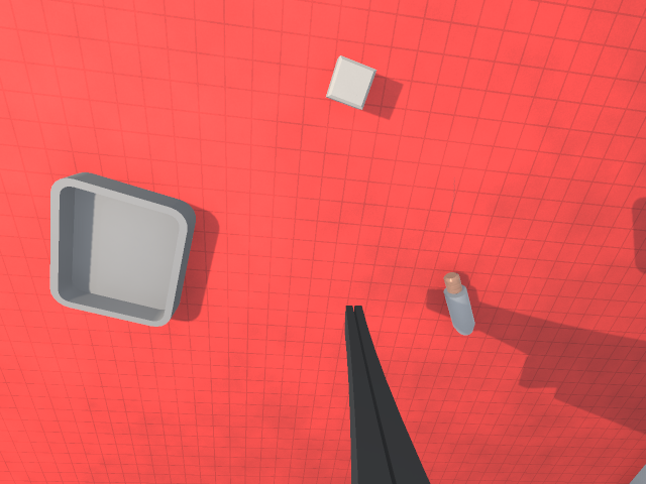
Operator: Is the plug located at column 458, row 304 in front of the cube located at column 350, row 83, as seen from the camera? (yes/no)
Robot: no
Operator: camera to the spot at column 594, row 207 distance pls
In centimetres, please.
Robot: about 21.4 centimetres
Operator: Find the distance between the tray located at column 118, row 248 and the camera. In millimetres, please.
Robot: about 208 millimetres
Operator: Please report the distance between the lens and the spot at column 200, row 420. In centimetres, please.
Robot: about 28.3 centimetres
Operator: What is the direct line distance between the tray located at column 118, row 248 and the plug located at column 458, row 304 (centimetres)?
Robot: about 23.6 centimetres
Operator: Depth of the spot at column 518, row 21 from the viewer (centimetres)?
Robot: about 16.8 centimetres
